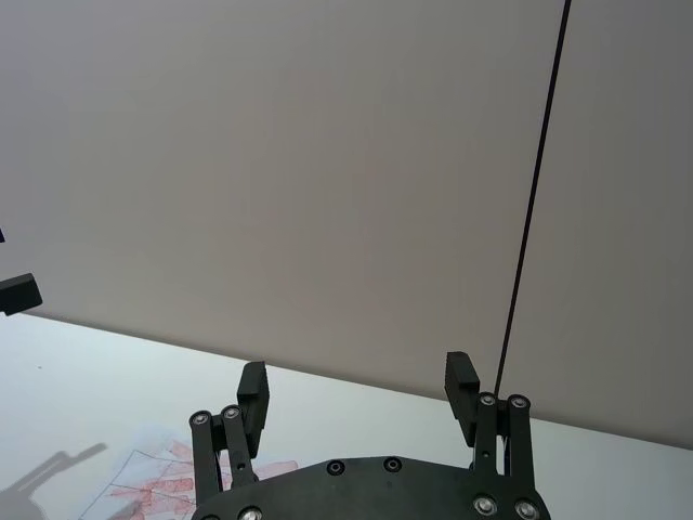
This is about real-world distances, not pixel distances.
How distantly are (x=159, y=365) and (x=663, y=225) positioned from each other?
507 mm

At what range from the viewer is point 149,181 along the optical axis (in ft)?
1.548

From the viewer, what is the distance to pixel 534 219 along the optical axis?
36.0 centimetres

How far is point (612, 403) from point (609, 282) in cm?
12.7

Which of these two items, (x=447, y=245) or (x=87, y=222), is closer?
(x=447, y=245)

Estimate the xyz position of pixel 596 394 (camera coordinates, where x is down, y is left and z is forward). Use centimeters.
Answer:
(12.8, -23.9, 40.2)

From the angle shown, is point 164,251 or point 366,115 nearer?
point 366,115

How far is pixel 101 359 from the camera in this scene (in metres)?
0.492

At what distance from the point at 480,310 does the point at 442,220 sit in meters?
0.096

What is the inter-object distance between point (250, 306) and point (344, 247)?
5.60 inches

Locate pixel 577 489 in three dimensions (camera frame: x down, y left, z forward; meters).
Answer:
(0.193, -0.196, 0.355)

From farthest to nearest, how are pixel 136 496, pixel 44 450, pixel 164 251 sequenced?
pixel 164 251 > pixel 44 450 > pixel 136 496

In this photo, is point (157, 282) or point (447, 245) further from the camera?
point (157, 282)

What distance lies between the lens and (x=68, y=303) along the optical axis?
1.936 feet

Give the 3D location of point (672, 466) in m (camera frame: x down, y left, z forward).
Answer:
(0.180, -0.287, 0.370)

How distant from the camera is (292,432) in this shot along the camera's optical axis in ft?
1.343

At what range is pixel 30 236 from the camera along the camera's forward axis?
22.34 inches

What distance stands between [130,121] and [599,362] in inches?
20.65

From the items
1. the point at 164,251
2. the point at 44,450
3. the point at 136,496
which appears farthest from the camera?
the point at 164,251

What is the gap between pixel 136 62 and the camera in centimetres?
42.1

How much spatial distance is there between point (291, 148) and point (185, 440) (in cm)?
29.4

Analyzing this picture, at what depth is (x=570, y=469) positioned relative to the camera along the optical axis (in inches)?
14.59

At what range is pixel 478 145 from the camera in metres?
0.352
